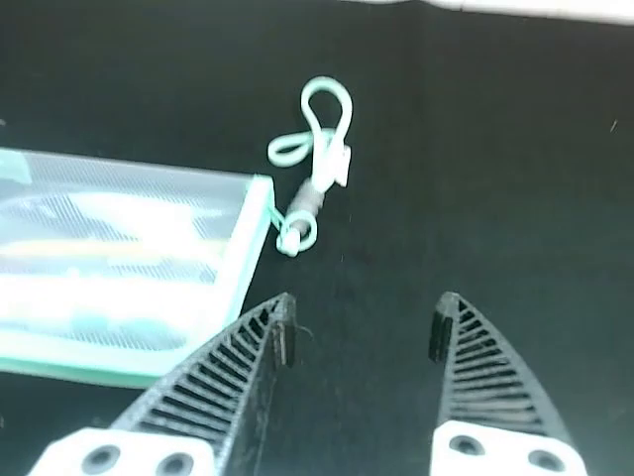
Estimate the camera's range to the surface at 129,421.
=> 3 inches
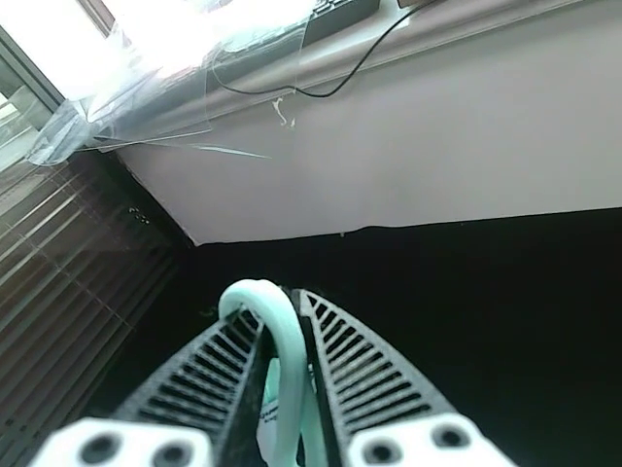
Estimate the camera's range to the surface at 86,154.
A) 16 inches
B) 10 inches
C) 26 inches
D) 6 inches
=> C
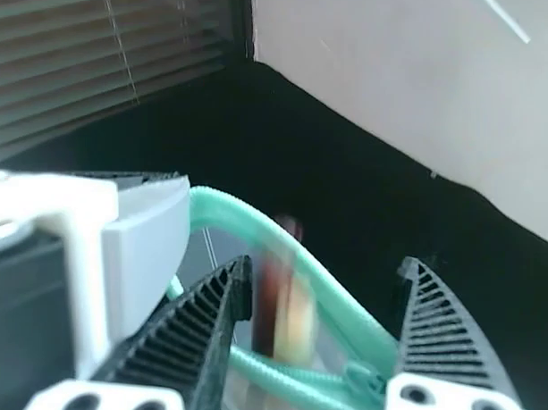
Estimate the camera's range to the surface at 170,112.
A) 21 inches
B) 12 inches
C) 65 inches
D) 37 inches
=> A
